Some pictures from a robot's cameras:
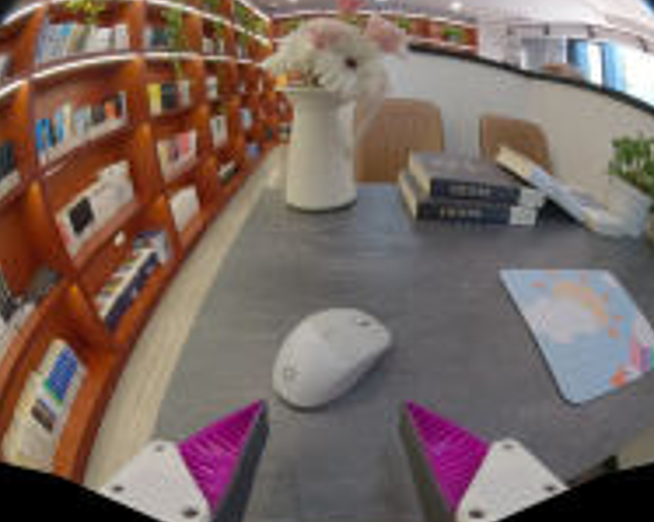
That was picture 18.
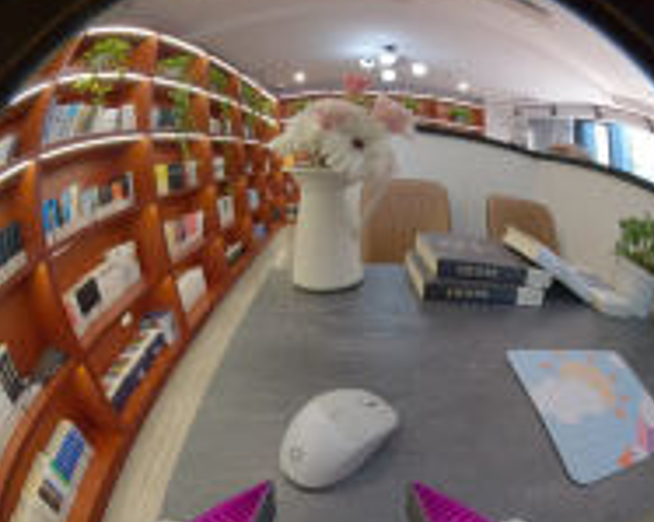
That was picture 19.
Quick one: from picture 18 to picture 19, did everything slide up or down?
down
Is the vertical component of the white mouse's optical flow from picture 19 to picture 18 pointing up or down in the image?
up
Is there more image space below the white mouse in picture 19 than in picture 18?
no
